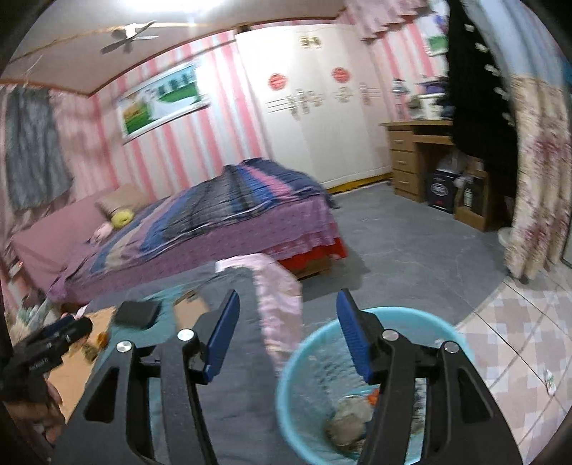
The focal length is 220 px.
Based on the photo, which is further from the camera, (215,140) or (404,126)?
(215,140)

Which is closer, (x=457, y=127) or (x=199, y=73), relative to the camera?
(x=457, y=127)

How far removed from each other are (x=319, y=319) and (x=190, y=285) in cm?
64.6

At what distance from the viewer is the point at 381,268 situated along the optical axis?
1.142 metres

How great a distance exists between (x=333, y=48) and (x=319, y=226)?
236.0 cm

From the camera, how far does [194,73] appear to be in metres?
2.162

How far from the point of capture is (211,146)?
2628mm

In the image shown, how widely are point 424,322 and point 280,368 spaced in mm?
222

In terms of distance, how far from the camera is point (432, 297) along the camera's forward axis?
0.831m

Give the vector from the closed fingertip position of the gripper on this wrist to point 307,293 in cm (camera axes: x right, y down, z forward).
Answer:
(11.0, 27.1, 101.0)

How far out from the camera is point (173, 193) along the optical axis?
2.730 m

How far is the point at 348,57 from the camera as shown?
194.0 centimetres

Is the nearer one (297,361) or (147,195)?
(297,361)

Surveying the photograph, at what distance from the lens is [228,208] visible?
105.4 centimetres

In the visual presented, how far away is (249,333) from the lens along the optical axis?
1.078ft

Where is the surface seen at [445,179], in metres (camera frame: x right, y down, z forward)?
(1.275, -0.442, 1.387)

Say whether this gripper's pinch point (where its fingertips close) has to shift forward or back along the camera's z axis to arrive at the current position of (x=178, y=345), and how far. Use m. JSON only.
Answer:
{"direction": "back", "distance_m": 0.057}

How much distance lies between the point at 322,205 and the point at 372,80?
225.4cm

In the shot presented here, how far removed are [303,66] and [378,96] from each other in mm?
991

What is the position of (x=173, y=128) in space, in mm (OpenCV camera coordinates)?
(-1499, -1410, 2411)

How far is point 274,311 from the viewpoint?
0.432m

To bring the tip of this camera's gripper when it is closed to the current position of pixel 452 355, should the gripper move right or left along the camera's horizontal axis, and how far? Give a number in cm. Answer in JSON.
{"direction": "right", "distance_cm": 6.6}

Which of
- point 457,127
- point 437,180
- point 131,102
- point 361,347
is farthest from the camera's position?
point 131,102

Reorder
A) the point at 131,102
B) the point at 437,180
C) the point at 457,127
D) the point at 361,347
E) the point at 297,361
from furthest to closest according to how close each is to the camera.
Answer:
1. the point at 131,102
2. the point at 437,180
3. the point at 457,127
4. the point at 297,361
5. the point at 361,347

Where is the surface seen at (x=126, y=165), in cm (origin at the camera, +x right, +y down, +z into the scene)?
(-227.2, -98.3, 241.4)

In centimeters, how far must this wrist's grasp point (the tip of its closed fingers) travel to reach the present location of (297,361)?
19.4

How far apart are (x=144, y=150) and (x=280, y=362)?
3.178 metres
